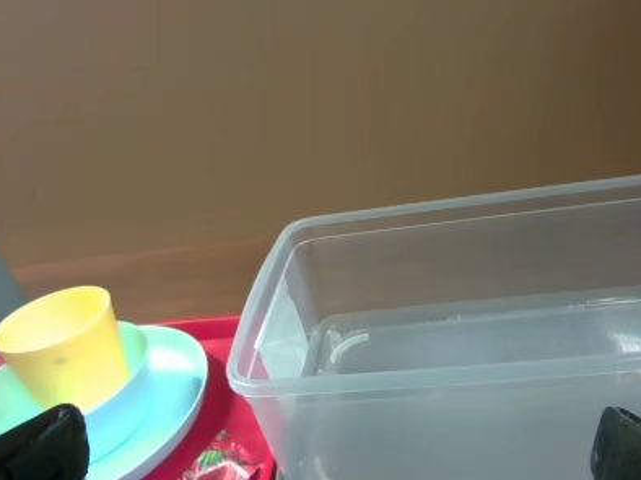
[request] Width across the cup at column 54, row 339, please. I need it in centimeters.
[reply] Somewhere near 6.8 centimeters.
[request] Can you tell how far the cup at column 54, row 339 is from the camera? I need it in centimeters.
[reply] It's roughly 34.6 centimeters from the lens.
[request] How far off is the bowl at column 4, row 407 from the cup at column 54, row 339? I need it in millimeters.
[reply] I get 75 millimeters.
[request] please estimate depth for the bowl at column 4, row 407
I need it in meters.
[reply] The depth is 0.369 meters.
